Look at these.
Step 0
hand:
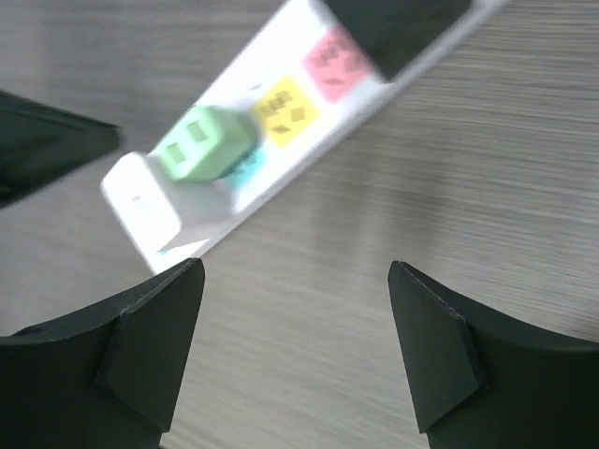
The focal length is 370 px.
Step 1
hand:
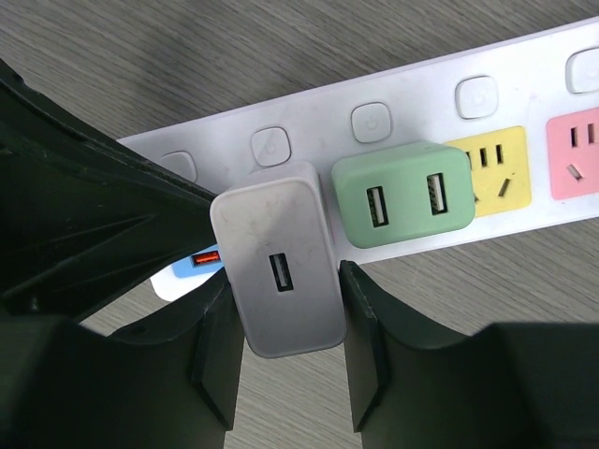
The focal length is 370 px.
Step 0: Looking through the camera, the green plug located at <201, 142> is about 19.4 centimetres away.
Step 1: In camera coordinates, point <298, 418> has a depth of 22.3 centimetres.
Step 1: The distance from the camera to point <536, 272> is 18.9 centimetres.
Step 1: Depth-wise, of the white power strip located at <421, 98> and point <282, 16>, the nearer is the white power strip located at <421, 98>.
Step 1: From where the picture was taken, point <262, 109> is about 14.9 centimetres away.
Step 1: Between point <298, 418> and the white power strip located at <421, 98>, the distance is 19.2 centimetres.
